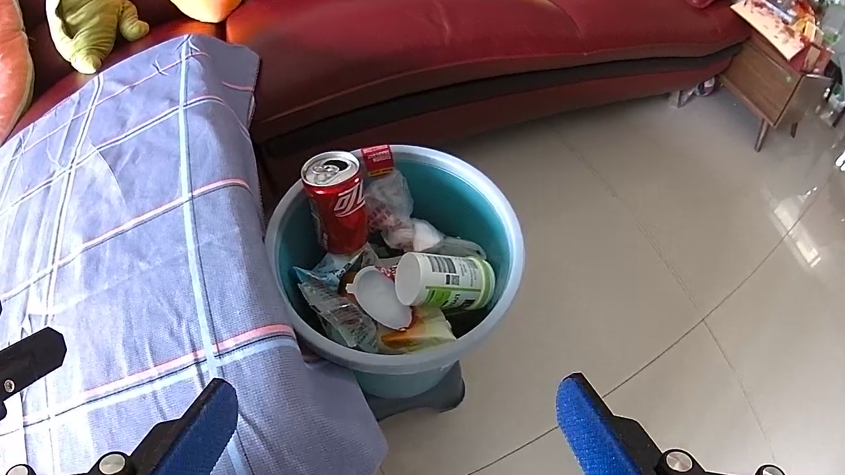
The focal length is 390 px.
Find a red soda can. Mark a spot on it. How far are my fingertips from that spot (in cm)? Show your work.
Where the fingertips would meet: pixel (399, 380), depth ≈ 12.9 cm
Red soda can: pixel (337, 202), depth ≈ 34.6 cm
Forward = object depth - fingertip depth = 34.6 - 12.9 = 21.7 cm
Right of the fingertips ≈ -5.4 cm
Down from the fingertips ≈ -9.9 cm
Total distance = √(forward² + right² + down²) = √(21.7² + (-5.4)² + (-9.9)²) = 24.5 cm
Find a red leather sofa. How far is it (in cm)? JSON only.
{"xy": [436, 20], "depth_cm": 60.1}
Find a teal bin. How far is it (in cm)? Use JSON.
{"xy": [499, 237], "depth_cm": 36.6}
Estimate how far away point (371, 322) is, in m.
0.353
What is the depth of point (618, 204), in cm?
89.8
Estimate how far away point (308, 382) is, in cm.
23.5
